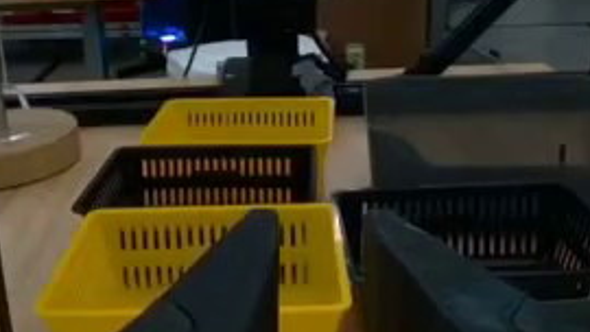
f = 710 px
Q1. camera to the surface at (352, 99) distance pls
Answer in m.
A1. 0.797

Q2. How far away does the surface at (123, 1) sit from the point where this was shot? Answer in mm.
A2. 2062

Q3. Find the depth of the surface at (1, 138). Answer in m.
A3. 0.654

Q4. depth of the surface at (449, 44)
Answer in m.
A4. 0.753

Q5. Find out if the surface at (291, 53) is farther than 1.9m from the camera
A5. no

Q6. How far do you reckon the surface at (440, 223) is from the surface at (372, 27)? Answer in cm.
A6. 205.6

